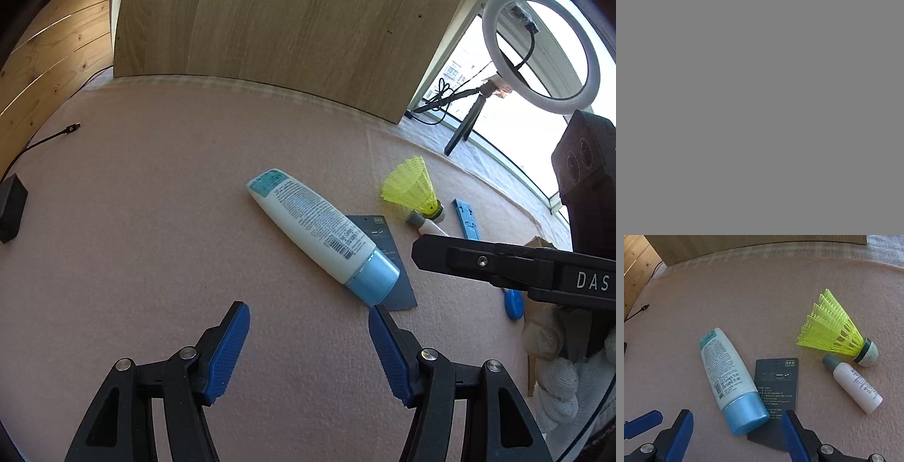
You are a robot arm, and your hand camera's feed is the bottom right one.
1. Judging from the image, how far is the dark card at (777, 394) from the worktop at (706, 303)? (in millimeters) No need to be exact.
~210 millimeters.
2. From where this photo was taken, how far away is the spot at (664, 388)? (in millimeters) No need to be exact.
~257 millimeters.
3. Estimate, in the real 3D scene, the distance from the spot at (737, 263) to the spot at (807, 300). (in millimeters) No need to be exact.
~178 millimeters.
